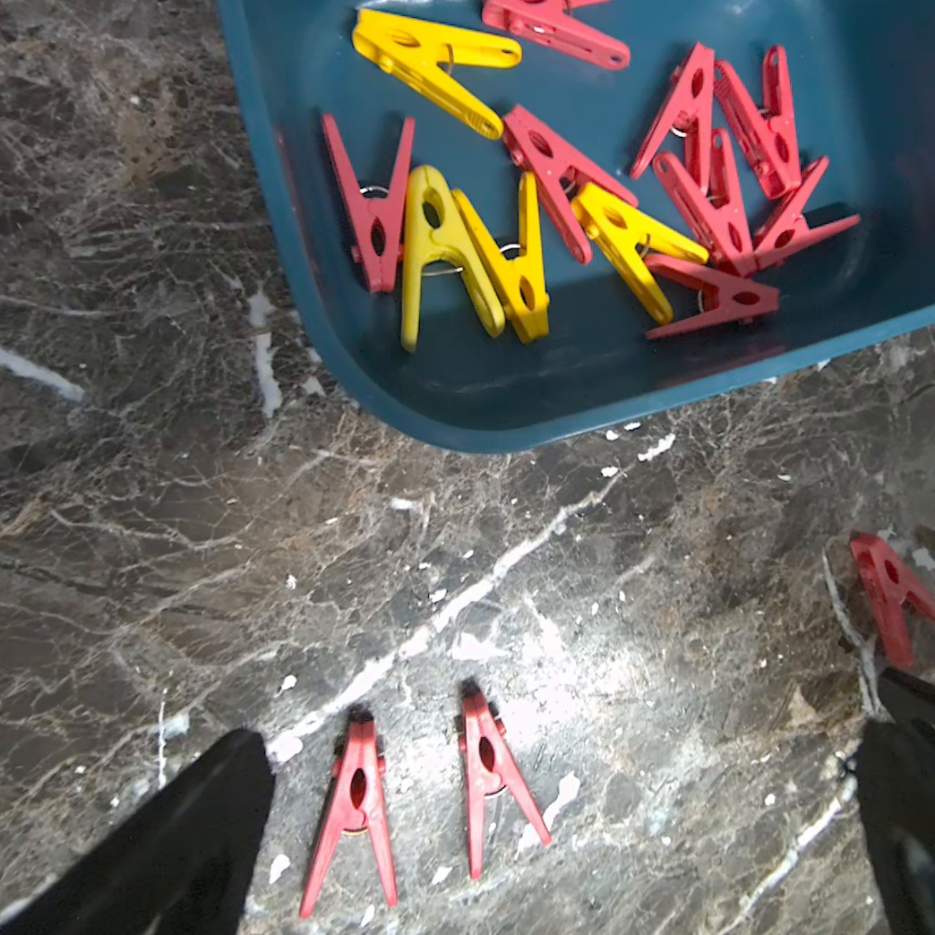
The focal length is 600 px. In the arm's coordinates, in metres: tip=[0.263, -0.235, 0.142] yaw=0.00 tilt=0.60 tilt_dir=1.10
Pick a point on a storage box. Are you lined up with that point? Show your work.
Storage box: at (874, 75)
Spot straight below the gripper: (450, 580)
Gap right in the image ≈ 0.165 m
Gap up in the image ≈ 0.186 m
Image right, in the arm's axes = (cos(yaw), sin(yaw)) = (cos(0.00), sin(0.00)) = (1.000, 0.000)
Image up, in the arm's axes = (-sin(yaw), cos(yaw)) = (0.000, 1.000)
Move = gap right × image right + gap up × image up = 0.165 × (1.000, 0.000) + 0.186 × (0.000, 1.000) = (0.165, 0.186) m
Target = tip + move = (0.263, -0.235) + (0.165, 0.186) = (0.428, -0.049) m
Distance to move = √(0.165² + 0.186²) = 0.249 m
Lined up (within 0.02 m)? 0.249 ≥ 0.02, so no
